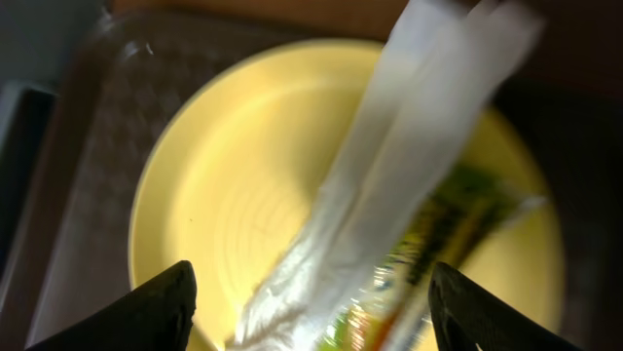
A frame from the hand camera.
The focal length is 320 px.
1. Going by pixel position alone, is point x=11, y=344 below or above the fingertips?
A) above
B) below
B)
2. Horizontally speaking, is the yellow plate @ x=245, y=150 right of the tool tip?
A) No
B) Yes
A)
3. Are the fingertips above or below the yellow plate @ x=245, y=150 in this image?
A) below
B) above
A)
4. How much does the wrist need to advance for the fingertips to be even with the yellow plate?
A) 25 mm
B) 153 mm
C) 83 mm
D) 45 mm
C)
